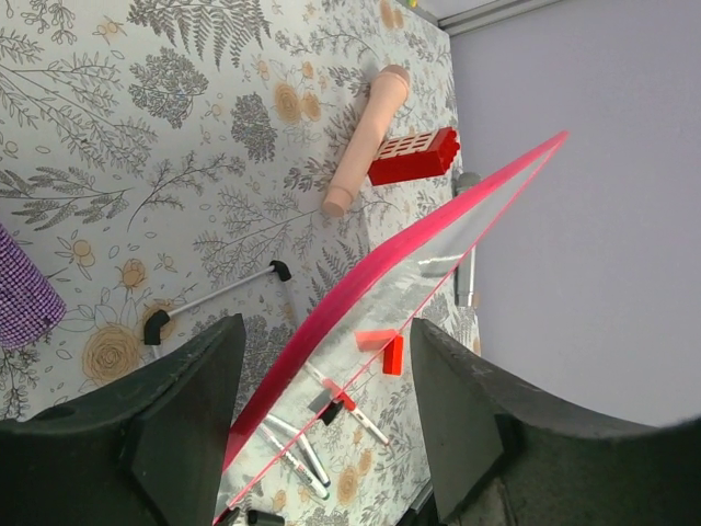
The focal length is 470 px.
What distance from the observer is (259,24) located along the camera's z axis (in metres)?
0.434

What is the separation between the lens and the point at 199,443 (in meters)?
0.100

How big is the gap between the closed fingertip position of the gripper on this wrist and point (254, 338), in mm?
276

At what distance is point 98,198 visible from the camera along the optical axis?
0.296 meters

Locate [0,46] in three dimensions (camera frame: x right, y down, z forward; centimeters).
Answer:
(-19.5, -12.0, 25.3)

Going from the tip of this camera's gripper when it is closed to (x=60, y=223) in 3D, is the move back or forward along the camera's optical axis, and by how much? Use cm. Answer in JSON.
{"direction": "forward", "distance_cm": 12.6}

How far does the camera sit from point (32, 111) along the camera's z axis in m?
0.265

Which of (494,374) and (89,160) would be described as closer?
(494,374)

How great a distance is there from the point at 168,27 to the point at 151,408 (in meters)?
0.354

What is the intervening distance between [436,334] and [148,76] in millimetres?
308

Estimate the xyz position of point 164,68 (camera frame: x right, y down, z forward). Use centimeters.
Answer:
(-13.8, -14.4, 34.3)

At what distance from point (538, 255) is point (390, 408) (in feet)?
1.437

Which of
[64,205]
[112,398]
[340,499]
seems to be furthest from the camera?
[340,499]

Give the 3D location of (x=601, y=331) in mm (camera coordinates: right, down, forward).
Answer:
(441, 121, 839)

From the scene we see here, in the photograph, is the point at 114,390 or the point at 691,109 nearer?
the point at 114,390

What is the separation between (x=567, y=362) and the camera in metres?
0.876

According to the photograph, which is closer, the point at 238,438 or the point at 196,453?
the point at 196,453

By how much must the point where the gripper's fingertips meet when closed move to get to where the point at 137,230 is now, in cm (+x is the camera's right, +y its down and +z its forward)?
(-13.9, -4.3, 16.9)

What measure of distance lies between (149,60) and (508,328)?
2.587 ft

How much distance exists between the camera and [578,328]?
2.811 feet

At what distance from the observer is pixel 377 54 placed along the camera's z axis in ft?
2.065

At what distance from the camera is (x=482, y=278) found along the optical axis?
92.9cm

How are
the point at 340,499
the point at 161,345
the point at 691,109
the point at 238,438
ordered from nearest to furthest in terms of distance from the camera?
the point at 238,438 < the point at 161,345 < the point at 340,499 < the point at 691,109

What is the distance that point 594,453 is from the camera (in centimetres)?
4.6

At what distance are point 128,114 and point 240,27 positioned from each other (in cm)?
15.4

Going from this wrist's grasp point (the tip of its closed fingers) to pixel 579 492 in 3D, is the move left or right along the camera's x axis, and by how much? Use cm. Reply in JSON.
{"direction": "right", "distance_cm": 3.4}

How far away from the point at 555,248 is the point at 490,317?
18.1 centimetres
